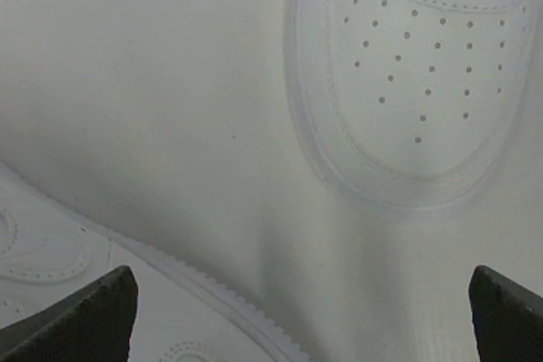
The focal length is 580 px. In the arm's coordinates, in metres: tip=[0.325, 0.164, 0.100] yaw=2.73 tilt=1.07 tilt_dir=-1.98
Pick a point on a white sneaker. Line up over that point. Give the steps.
White sneaker: pixel (417, 2)
Where the gripper would land: (305, 296)
Offset right in the image ≈ 0.040 m
Offset up in the image ≈ 0.094 m
Image right, in the arm's axes = (cos(yaw), sin(yaw)) = (cos(2.73), sin(2.73)) = (-0.916, 0.400)
Image up, in the arm's axes = (-sin(yaw), cos(yaw)) = (-0.400, -0.916)
Move = offset right × image right + offset up × image up = 0.040 × (-0.916, 0.400) + 0.094 × (-0.400, -0.916) = (-0.074, -0.070) m
New position = tip + move = (0.325, 0.164) + (-0.074, -0.070) = (0.251, 0.094) m
Length of the move = √((-0.074)² + (-0.070)²) = 0.102 m
Lined up to begin with (within 0.02 m)? 0.102 ≥ 0.02, so no
